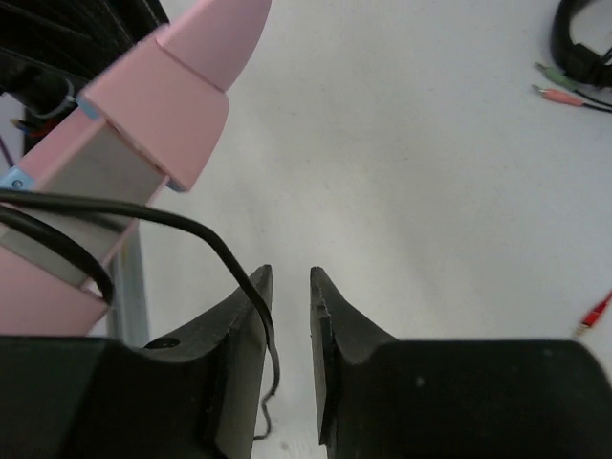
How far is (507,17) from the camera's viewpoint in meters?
0.406

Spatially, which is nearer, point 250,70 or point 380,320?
point 380,320

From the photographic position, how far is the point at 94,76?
0.501 ft

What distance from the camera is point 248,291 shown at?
0.115m

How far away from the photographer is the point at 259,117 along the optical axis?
1.420ft

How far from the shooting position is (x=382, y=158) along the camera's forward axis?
37.7 cm

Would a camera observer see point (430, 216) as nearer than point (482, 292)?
No

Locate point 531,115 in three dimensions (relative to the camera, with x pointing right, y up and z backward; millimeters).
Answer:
(217, 116, -357)

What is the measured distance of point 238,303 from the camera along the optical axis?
0.344 ft

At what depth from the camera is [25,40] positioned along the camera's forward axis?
14.7 cm

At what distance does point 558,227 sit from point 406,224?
4.94 inches

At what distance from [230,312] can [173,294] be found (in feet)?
0.984

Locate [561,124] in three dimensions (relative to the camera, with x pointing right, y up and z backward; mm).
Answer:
(240, 104, -347)

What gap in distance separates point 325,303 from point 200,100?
0.063 metres

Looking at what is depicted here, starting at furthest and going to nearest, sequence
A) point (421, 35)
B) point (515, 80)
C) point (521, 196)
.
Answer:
1. point (421, 35)
2. point (515, 80)
3. point (521, 196)

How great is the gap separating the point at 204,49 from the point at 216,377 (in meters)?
0.078

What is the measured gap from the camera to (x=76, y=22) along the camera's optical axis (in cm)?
13.4
